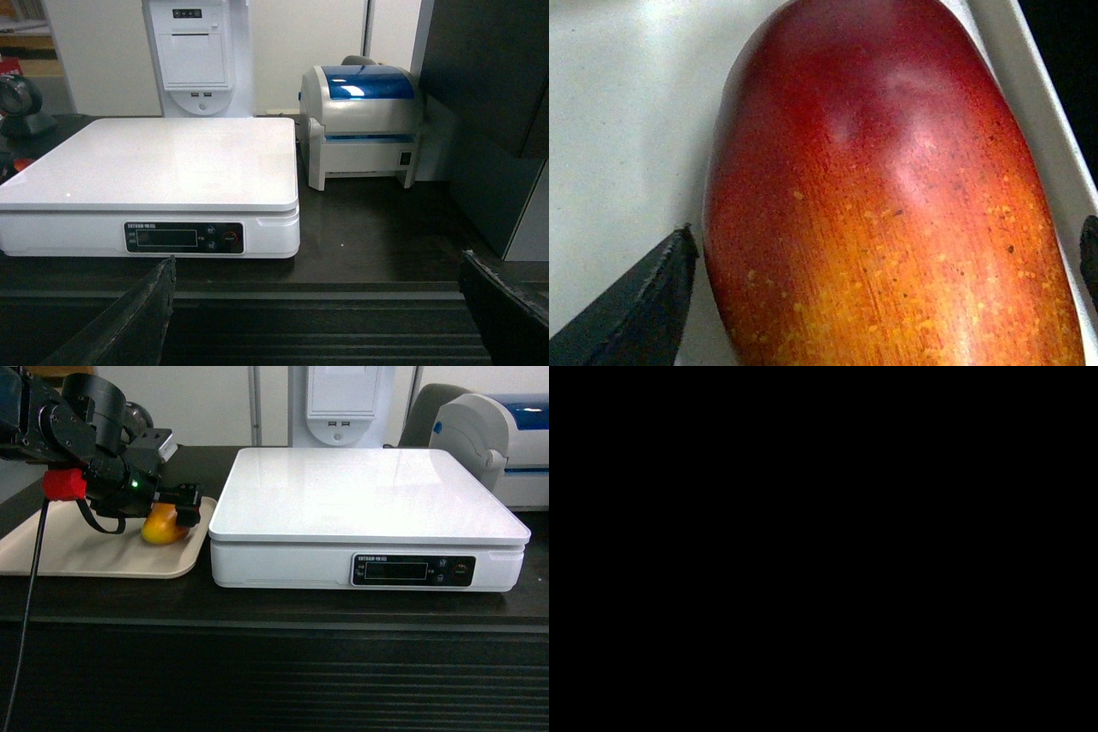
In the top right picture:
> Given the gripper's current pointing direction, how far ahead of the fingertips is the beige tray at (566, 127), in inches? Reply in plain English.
The beige tray at (566, 127) lies ahead of the gripper tips, along the gripper axis, by 1.3 in.
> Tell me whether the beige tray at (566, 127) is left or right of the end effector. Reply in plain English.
Aligning the TCP with the beige tray at (566, 127) requires a shift to the left.
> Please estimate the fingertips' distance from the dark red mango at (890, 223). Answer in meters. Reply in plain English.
Measured from the fingertips, the dark red mango at (890, 223) is 0.031 m away.
